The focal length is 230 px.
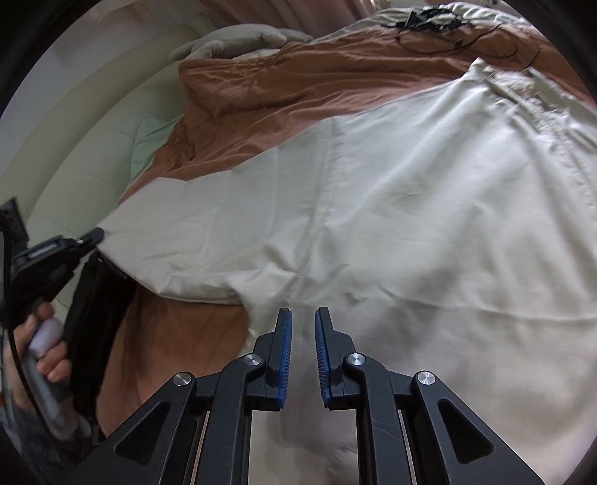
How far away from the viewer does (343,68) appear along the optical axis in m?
0.375

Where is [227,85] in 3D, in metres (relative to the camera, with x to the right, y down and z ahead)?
(-0.219, -0.510, 0.520)

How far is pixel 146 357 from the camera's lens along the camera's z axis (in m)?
0.235

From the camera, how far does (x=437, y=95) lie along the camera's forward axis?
0.743 ft

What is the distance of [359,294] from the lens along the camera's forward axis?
14.9 cm

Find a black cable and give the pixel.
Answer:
(440, 26)

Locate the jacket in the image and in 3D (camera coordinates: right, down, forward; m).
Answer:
(428, 208), at (0.100, -0.038, 0.159)

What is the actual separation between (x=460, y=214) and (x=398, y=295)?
0.082 m

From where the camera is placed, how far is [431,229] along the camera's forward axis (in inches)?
5.90

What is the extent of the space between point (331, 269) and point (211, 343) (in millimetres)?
131

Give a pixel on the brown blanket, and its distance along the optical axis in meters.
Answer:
[298,86], 0.424 meters

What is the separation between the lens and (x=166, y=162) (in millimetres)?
590

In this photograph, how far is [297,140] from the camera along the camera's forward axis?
1.075ft

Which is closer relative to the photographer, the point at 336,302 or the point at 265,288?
the point at 336,302

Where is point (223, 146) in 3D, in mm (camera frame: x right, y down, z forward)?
(-188, -268, 491)

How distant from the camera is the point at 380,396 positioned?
0.188 ft

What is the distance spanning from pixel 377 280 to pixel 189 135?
2.509 ft

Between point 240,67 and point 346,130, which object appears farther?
point 240,67

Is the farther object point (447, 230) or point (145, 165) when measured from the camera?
point (145, 165)

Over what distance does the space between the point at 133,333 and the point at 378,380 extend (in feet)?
1.212
